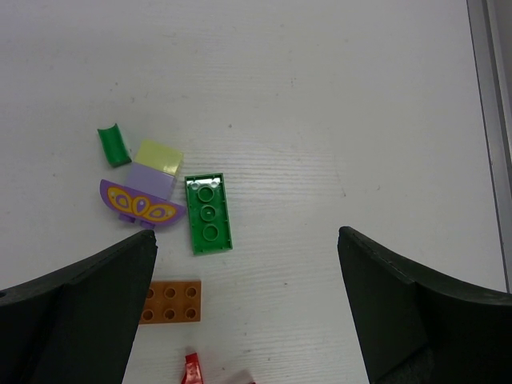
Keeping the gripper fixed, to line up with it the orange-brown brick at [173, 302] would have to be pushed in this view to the right.
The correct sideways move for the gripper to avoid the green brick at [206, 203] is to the right.
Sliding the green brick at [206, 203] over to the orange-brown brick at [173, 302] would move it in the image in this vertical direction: down.
